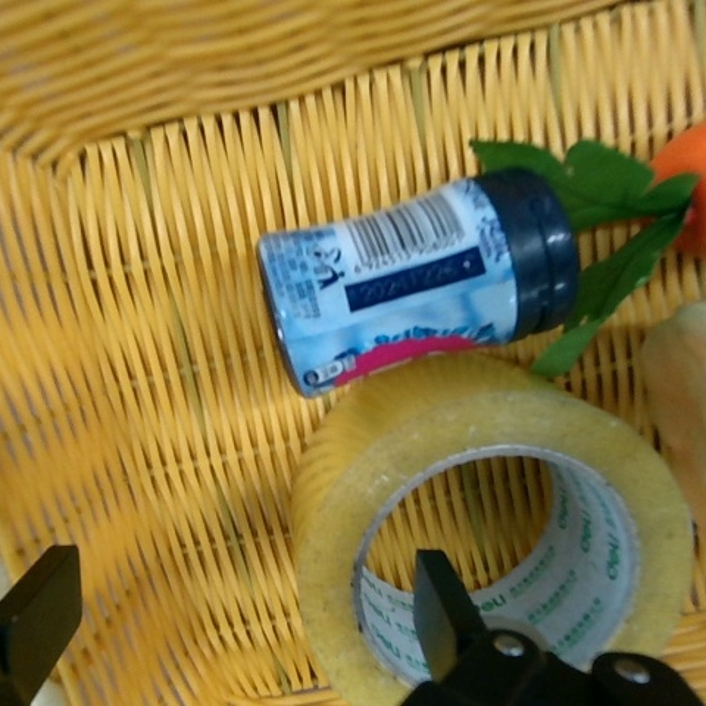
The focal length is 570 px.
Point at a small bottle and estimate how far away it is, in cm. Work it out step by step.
Position in the image: (468, 265)
Edge pixels: (274, 320), (571, 236)
Span in the image = sqrt((571 - 274)**2 + (320 - 236)**2) = 309 px
Physical span ~ 7.7 cm
Distance = focal length * physical span / span in the image = 570 * 7.7 / 309 = 14.2 cm
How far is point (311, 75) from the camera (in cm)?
16.7
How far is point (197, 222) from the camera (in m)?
0.182
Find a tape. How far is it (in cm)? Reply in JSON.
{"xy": [602, 584], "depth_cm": 17.0}
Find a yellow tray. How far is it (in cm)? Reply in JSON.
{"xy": [66, 172], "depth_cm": 17.7}
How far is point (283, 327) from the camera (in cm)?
14.5
